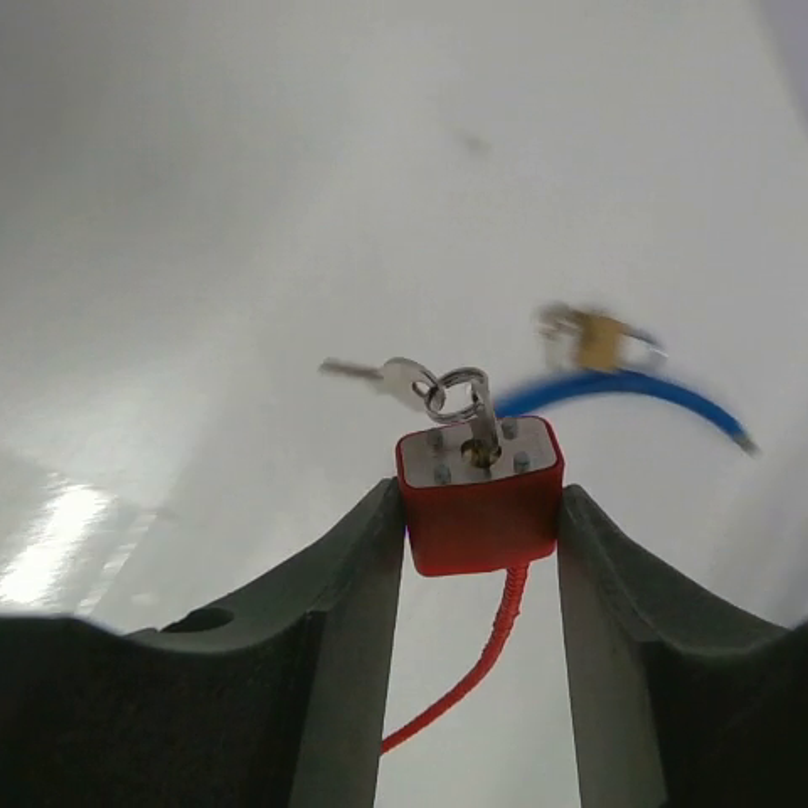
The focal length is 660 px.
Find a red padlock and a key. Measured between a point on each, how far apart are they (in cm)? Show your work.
Red padlock: pixel (475, 520), depth ≈ 13.3 cm
Key: pixel (388, 374), depth ≈ 29.0 cm
Offset across the image ≈ 5.8 cm
Depth offset = 29.0 − 13.3 = 15.7 cm
Straight-line distance = √(offset across the image² + depth offset²) = √(5.8² + 15.7²) = 16.7 cm
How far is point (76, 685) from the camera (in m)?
0.035
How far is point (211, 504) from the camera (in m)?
0.263
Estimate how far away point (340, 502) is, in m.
0.298
